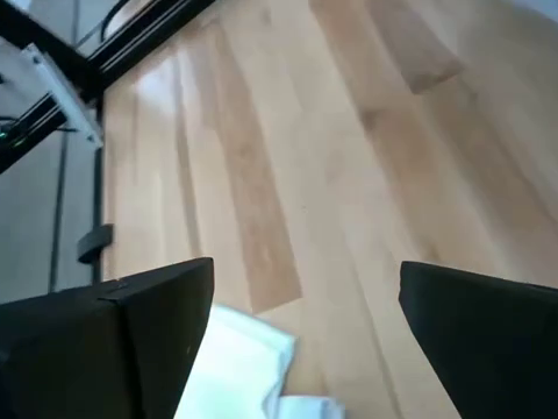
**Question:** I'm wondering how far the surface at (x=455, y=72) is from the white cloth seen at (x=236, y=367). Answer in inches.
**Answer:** approx. 10.9 inches

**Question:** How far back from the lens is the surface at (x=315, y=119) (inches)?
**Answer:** approx. 13.3 inches

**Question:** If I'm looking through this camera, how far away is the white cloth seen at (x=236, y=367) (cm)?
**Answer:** approx. 28.7 centimetres

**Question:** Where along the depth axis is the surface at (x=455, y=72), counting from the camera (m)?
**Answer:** approx. 0.284 metres

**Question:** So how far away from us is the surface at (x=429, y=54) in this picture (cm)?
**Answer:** approx. 30.1 centimetres

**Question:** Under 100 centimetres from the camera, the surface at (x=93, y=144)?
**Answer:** yes

